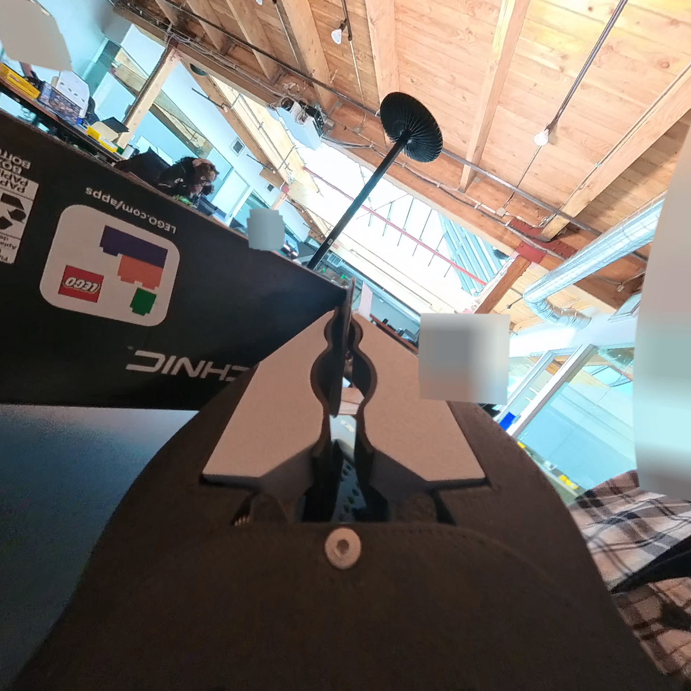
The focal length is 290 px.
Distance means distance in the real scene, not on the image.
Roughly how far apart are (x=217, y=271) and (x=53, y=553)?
0.17 meters

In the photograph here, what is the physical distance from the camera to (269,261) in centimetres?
12.4

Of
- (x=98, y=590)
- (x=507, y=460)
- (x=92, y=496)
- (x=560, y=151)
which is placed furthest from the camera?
(x=560, y=151)

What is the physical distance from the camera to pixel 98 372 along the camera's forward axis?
0.10 m

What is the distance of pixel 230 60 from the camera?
4.89 meters

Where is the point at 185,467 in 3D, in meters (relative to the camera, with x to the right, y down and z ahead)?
(-0.036, 0.028, 0.066)

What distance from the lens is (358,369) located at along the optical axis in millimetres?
104

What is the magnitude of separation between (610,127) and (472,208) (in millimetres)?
1670

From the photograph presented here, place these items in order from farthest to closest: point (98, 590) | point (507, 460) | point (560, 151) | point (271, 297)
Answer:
point (560, 151) > point (271, 297) > point (507, 460) > point (98, 590)

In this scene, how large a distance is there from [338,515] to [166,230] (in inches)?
11.41

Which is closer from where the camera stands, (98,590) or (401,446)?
(98,590)

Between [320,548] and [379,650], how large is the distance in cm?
1.5

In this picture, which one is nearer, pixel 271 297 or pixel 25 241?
pixel 25 241

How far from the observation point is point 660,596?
0.662 feet

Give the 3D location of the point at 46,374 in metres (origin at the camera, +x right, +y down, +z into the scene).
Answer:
(-0.098, 0.010, 0.096)

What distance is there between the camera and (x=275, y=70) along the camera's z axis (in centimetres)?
469.3

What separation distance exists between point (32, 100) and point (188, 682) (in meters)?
4.67

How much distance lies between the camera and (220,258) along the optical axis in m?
0.11

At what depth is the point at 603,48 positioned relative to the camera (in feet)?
6.78

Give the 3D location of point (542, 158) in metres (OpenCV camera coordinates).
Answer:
(2.113, -1.998, 3.136)

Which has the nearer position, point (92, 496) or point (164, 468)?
point (164, 468)

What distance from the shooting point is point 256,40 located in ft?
14.07

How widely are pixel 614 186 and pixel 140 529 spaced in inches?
164.89
